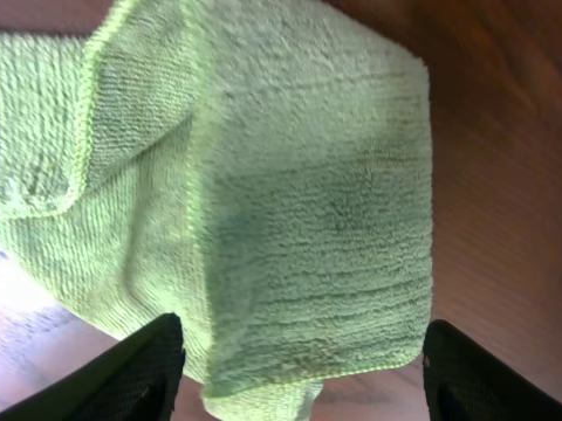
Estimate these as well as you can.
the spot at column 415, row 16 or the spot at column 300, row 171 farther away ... the spot at column 415, row 16
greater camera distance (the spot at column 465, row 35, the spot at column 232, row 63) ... the spot at column 465, row 35
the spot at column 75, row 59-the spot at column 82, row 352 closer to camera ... the spot at column 75, row 59
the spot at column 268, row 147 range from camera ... 0.126 m
